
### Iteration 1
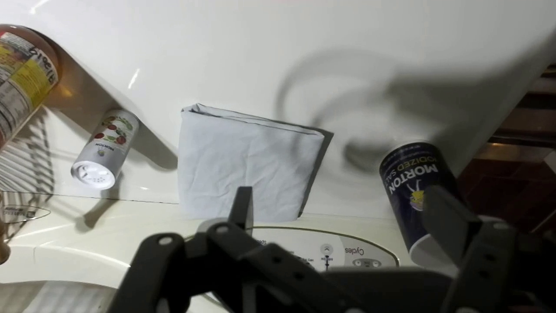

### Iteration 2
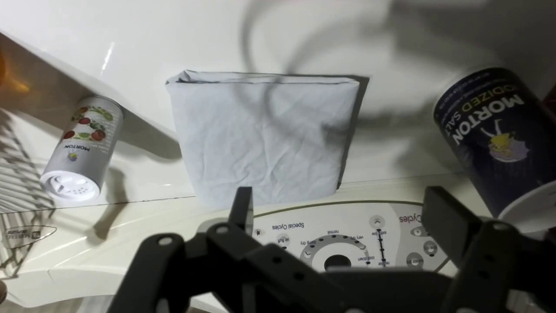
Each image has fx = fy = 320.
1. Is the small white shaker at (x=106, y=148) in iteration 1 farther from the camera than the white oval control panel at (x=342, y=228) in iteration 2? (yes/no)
no
